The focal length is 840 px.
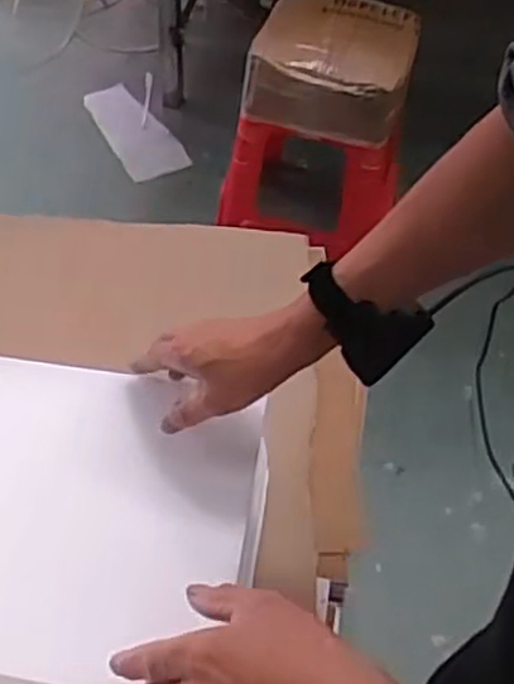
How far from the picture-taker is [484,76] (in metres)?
1.956

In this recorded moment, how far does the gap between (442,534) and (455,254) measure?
1085 mm

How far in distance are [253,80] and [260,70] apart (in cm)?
2.5

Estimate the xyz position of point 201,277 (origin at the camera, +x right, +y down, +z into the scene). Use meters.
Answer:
(-0.069, -0.081, 1.023)

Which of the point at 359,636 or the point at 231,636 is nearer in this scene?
the point at 231,636

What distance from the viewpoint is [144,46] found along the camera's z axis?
8.284ft

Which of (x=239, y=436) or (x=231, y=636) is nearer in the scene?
(x=231, y=636)

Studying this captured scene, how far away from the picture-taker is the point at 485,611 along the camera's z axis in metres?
1.479

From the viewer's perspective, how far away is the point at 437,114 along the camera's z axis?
6.523 feet

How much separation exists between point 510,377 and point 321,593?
3.727 ft

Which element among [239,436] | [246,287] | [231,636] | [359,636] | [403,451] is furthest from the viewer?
[403,451]

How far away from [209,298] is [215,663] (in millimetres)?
602

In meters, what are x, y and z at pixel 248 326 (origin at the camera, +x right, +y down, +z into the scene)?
(-0.007, -0.013, 0.621)

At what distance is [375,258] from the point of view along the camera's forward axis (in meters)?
0.557

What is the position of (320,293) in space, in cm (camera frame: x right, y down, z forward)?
(4.3, -3.4, 58.0)

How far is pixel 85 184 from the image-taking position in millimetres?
2154

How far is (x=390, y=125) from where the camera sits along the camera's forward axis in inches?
60.94

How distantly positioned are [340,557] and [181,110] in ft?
5.867

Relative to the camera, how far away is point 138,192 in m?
2.189

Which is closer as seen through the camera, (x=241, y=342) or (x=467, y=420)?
(x=241, y=342)

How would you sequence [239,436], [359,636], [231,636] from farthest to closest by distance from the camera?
[359,636]
[239,436]
[231,636]

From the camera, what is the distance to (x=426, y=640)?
4.746ft

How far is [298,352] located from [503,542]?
1085 mm
